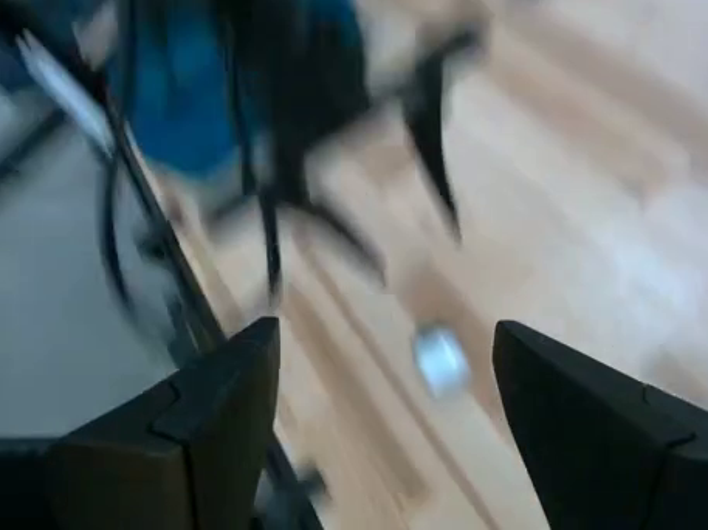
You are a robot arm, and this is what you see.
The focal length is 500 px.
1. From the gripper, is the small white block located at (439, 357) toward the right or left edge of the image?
Right.
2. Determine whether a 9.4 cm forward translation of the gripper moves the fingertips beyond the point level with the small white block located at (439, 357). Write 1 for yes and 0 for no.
0
